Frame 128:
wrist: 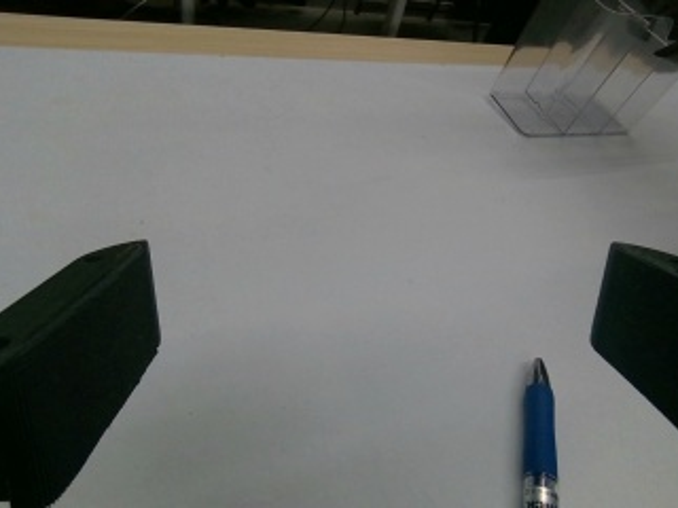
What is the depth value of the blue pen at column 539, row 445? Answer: 17.4 cm
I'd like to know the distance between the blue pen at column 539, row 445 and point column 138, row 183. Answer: 22.1 cm
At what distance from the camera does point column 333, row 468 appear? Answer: 16.4 cm
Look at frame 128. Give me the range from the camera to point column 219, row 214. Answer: 23.5 cm
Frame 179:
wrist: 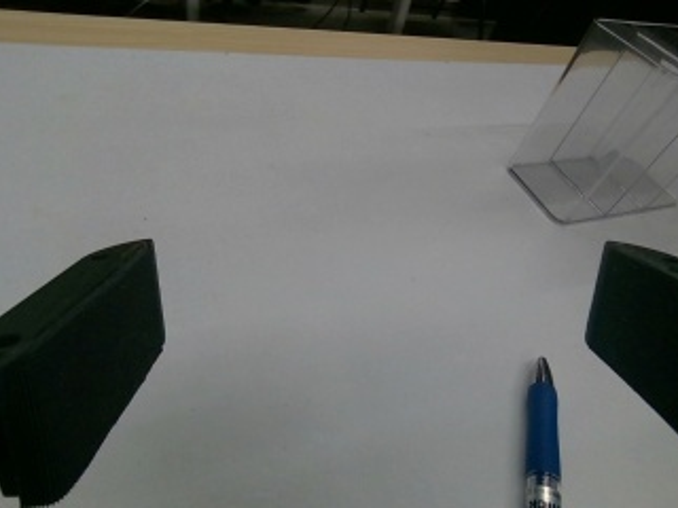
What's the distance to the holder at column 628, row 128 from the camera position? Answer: 24.0 cm
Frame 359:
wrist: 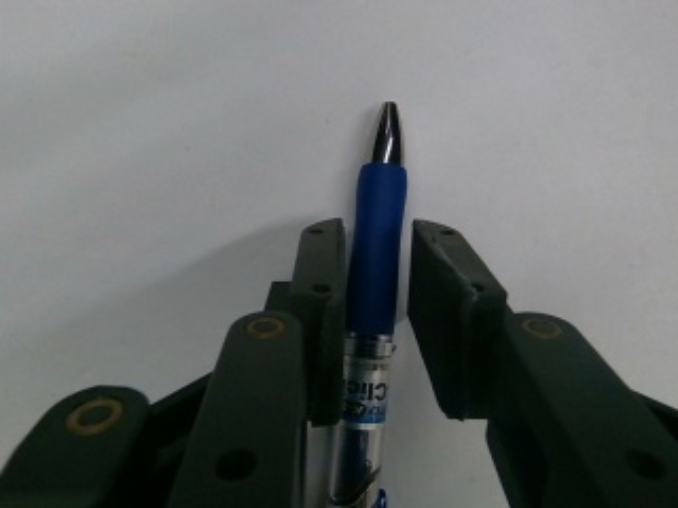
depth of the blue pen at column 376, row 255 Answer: 9.4 cm
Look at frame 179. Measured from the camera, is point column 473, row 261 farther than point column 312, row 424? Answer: Yes
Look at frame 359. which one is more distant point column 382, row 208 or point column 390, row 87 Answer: Point column 390, row 87
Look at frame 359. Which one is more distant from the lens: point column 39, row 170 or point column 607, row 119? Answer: Point column 607, row 119
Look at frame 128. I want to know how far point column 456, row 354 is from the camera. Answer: 20.7 cm
